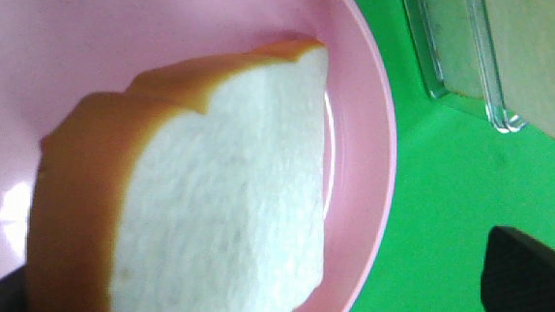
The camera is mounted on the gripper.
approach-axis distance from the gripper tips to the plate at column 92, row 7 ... 2.4 in
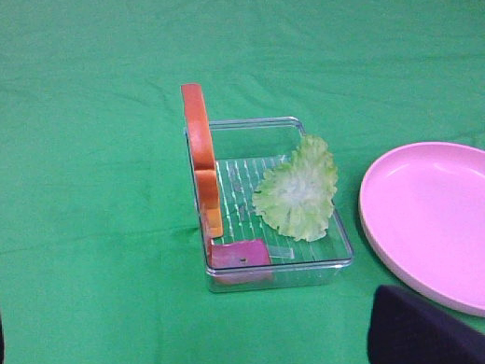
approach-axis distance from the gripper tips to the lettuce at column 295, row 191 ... 14.2 in
